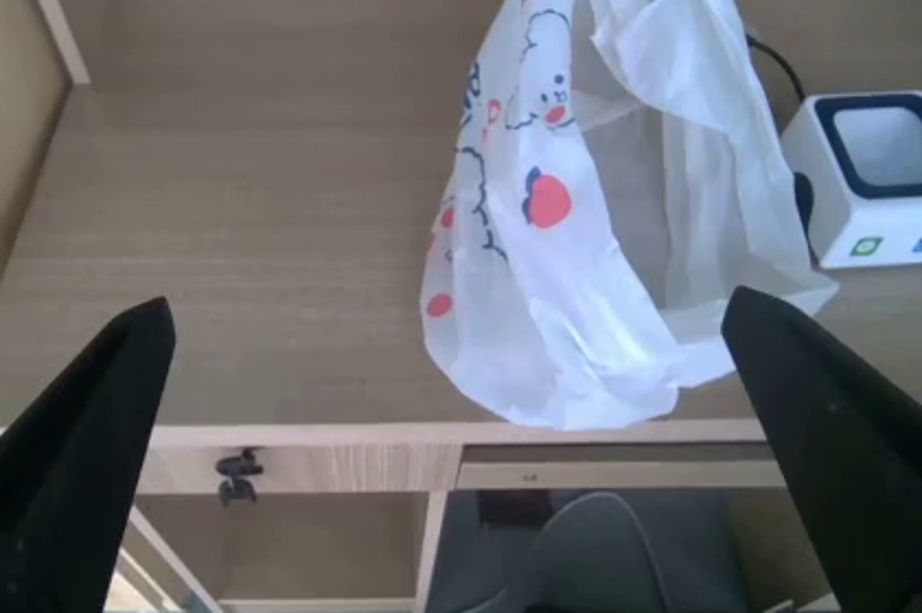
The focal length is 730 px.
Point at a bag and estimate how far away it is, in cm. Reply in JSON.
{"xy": [577, 270], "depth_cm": 36.4}
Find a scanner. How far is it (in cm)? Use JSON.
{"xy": [883, 171], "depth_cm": 49.2}
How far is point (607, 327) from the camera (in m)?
0.36
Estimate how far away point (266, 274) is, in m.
0.51
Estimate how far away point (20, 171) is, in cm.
56.8
